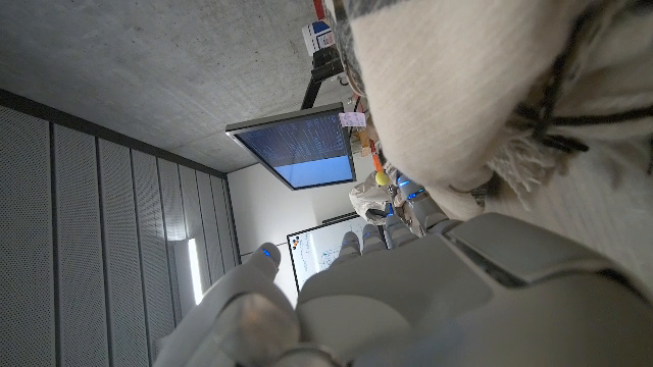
* **nearest pick (the surface at column 341, row 81, the surface at column 456, row 126):** The surface at column 456, row 126.
* **the surface at column 236, row 177 depth estimate:** 234 cm.
* **the surface at column 549, row 174 z distance from camera:** 14 cm.
* **range to the surface at column 174, row 46:** 103 cm.
* **the surface at column 273, row 85 distance from lens:** 142 cm.
* **camera range to the surface at column 150, row 97:** 125 cm.
